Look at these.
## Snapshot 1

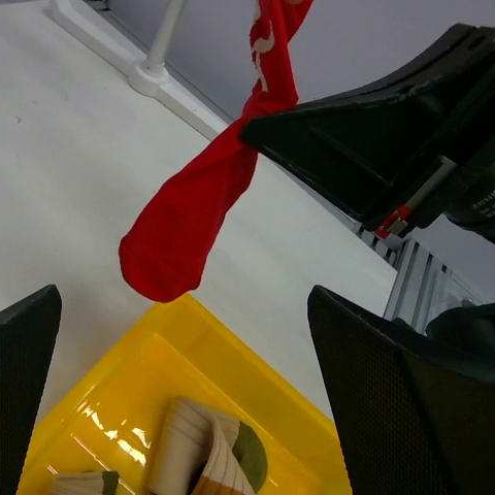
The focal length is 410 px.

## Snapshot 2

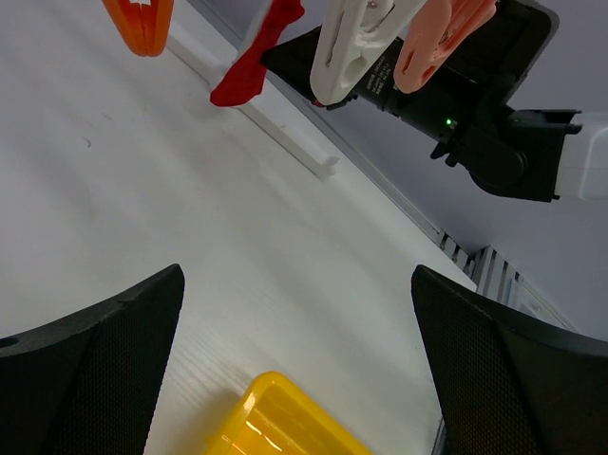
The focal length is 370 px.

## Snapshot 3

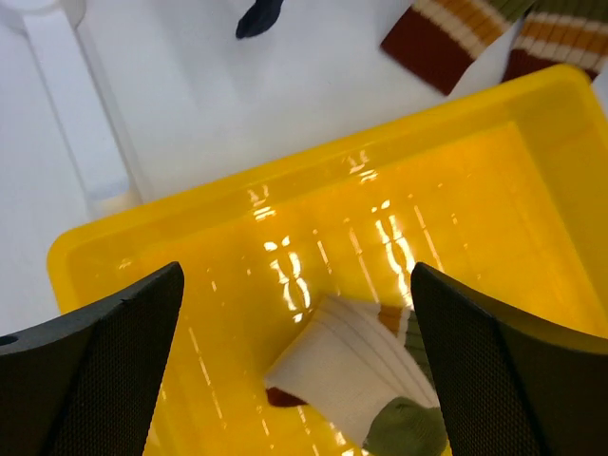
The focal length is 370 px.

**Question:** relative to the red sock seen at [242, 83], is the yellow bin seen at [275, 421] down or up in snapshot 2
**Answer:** Down

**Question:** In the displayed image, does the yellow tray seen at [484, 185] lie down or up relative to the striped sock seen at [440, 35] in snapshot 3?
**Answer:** Down

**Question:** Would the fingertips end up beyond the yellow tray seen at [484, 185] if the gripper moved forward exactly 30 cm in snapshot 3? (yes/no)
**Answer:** Yes

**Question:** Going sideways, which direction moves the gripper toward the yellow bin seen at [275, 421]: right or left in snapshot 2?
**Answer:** Left

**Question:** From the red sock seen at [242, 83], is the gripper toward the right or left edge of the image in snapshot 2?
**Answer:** Right

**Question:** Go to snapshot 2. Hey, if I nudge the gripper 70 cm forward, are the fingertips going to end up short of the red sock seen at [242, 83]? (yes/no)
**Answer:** No

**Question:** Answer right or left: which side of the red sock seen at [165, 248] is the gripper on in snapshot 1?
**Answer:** Right

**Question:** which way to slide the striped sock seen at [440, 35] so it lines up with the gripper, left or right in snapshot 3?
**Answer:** Left

